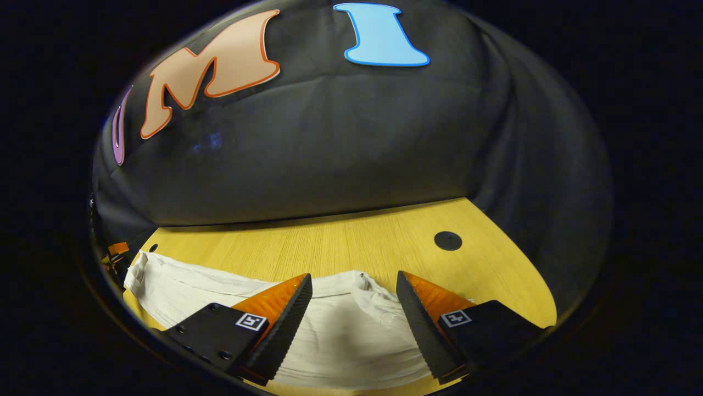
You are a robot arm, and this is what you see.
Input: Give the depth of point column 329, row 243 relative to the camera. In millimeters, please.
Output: I'd say 323 millimeters.
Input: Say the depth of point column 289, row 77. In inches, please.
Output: 8.3 inches, roughly.
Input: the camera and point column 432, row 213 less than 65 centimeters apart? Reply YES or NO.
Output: YES
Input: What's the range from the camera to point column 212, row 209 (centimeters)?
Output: Looks like 32.4 centimeters.
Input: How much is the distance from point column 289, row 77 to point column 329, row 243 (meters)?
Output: That's roughly 0.351 meters.
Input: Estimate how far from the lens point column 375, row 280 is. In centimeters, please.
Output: Roughly 23.8 centimeters from the viewpoint.
